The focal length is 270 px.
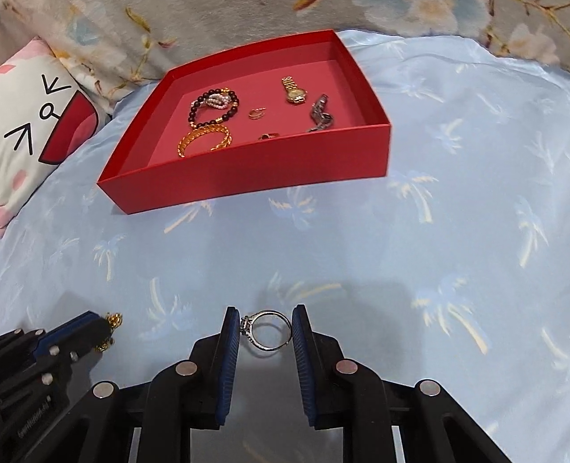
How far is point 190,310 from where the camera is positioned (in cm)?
16.1

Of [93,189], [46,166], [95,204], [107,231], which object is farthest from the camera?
[46,166]

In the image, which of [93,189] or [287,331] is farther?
[93,189]

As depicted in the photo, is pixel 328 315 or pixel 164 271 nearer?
pixel 328 315

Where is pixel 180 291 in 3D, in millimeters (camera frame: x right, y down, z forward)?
(-69, 40, 172)

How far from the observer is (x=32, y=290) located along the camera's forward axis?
0.665ft

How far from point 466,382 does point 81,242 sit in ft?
1.107

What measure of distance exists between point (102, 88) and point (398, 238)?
2.152ft

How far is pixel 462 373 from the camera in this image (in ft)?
0.348

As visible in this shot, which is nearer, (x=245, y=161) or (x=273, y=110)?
(x=245, y=161)

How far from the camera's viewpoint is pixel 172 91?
1.117 ft

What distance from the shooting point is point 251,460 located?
0.100 metres

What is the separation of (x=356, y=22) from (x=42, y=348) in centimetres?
53.0

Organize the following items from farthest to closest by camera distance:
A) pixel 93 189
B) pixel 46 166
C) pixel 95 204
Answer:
pixel 46 166
pixel 93 189
pixel 95 204

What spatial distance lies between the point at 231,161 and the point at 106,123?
0.550 meters

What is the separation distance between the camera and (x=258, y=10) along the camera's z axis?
0.336 metres

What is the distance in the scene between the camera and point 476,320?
0.398 feet

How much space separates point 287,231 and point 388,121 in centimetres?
10.3

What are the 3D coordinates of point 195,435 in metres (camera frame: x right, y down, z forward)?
(-0.046, 0.107, 0.110)

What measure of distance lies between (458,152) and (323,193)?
131 millimetres

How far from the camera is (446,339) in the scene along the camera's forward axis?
120 mm

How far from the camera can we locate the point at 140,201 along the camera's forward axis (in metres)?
0.222

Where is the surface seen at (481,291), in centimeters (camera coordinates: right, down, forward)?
(11.7, 3.3, 13.0)
